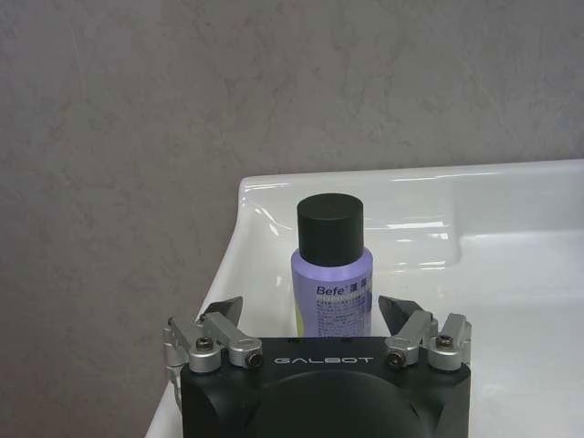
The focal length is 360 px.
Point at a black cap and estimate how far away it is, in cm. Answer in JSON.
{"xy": [329, 216], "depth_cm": 16.9}
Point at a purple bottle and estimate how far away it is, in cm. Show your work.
Location: (331, 260)
Edges: (292, 265), (371, 265)
Apparent size = 371 - 292 = 79 px
Real size ≈ 4.1 cm
Depth = focal length × real size / apparent size = 360 × 4.1 / 79 = 18.7 cm
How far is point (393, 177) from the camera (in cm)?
34.8
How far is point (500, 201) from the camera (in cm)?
34.3
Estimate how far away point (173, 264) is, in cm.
44.7
